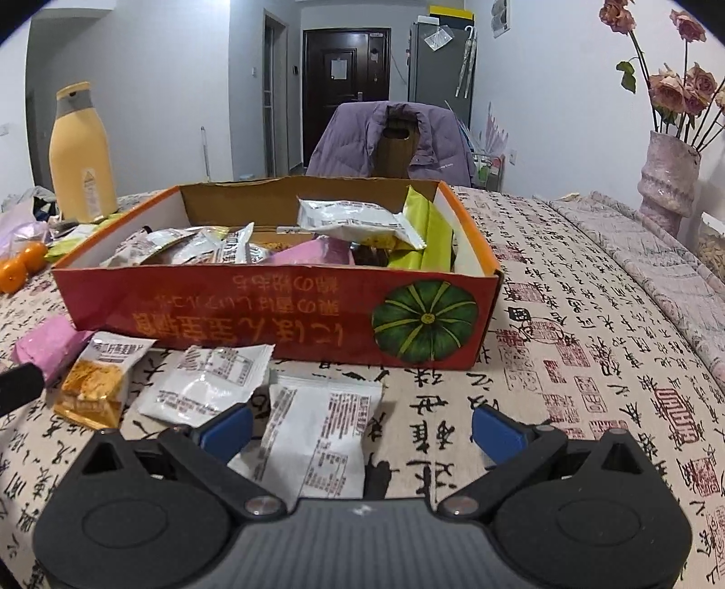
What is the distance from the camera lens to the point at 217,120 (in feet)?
7.12

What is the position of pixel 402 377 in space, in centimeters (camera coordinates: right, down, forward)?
(2.4, 3.1, 20.5)

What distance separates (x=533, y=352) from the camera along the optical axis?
22.6 cm

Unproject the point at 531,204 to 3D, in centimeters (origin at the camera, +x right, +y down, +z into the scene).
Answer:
(33.8, -24.8, 58.9)

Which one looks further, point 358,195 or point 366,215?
point 358,195

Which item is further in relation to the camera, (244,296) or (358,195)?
(358,195)

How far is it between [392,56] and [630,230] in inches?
175.62

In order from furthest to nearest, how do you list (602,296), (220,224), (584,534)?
(220,224)
(602,296)
(584,534)

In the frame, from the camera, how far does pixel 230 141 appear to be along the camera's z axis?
7.504ft

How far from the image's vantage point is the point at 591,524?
0.04 meters

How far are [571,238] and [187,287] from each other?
1.652 feet

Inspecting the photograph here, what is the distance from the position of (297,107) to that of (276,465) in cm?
480.1

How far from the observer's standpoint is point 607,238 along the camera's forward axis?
16.81 inches

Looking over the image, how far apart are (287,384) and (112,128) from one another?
355.3cm

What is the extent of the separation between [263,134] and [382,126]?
259.3 centimetres

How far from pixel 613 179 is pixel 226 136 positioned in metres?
2.65

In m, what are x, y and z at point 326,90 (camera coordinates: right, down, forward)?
(-0.508, -3.197, 3.720)

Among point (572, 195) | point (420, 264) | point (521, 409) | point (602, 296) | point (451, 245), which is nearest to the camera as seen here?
point (521, 409)

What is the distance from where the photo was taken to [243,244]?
207mm

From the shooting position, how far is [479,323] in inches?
7.30

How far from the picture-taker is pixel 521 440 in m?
0.09

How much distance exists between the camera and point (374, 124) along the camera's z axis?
3.343ft
